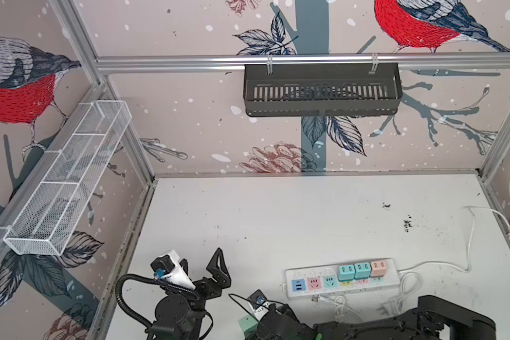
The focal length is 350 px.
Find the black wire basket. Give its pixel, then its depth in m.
(271, 90), 0.956 m
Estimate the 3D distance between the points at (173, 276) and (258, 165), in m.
0.64
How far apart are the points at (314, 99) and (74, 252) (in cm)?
77.5
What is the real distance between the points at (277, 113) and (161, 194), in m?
0.54
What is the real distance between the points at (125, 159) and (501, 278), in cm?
120.7
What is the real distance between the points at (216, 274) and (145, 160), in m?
0.68
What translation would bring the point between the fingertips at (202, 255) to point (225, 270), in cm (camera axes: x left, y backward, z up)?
-6.3, 4.4, -2.6
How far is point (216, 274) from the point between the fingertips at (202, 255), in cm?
10.0
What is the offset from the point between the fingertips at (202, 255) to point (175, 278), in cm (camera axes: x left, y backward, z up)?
2.5, 10.0, -3.2
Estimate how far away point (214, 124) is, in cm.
113.2
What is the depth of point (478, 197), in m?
1.17
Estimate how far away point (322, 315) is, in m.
0.93
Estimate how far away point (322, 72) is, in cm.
94.6
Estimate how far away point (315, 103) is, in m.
1.06
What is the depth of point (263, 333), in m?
0.66
